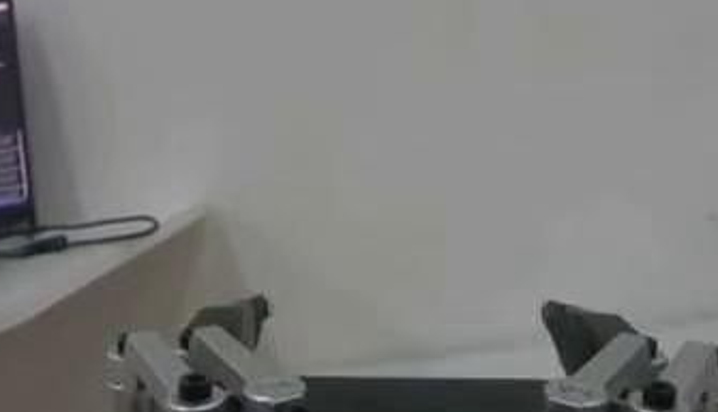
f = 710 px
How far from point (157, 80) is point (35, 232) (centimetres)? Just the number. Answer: 19.7
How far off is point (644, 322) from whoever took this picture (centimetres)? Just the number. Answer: 70.1
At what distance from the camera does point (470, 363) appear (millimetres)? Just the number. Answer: 713
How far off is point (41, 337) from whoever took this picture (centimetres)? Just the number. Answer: 83.2
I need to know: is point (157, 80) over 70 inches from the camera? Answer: Nope.
